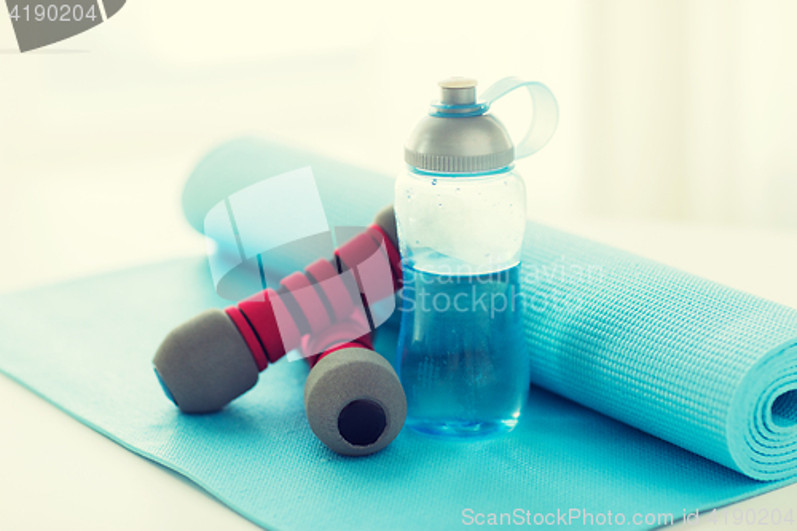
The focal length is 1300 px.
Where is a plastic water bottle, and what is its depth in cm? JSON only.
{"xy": [466, 260], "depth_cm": 73.2}
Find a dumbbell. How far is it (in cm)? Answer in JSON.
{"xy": [319, 335], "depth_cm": 76.4}
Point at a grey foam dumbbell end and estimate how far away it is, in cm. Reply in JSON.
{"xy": [204, 364], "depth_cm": 75.0}
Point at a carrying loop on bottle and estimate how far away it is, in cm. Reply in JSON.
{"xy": [539, 112], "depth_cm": 75.6}
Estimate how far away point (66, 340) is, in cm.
90.1
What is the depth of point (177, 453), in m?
0.731
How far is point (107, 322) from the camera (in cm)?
93.3
